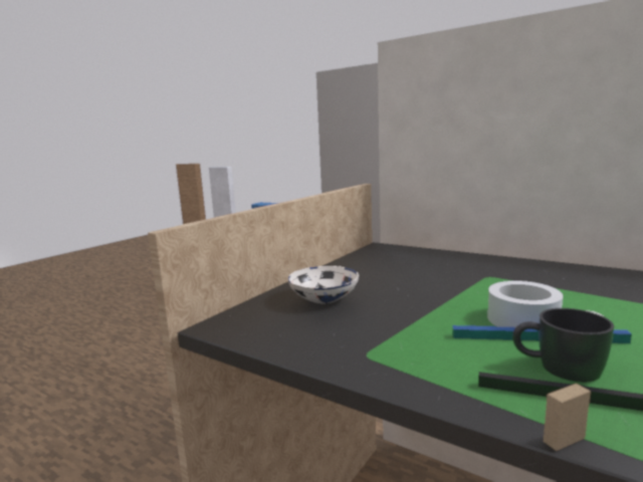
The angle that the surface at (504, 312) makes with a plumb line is 0°.
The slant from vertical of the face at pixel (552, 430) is 0°.
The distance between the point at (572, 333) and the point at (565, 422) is 13.2 cm.
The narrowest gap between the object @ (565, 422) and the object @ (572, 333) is 9.3 cm.
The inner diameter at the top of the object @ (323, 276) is 13.0 cm.
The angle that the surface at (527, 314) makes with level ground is 90°.
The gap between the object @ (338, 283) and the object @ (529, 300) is 22.7 cm.
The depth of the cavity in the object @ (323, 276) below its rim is 4.2 cm.
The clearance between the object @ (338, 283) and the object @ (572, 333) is 29.4 cm.
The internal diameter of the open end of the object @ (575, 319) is 7.4 cm.
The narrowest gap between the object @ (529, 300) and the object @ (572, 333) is 5.8 cm.
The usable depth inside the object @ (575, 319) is 6.3 cm.
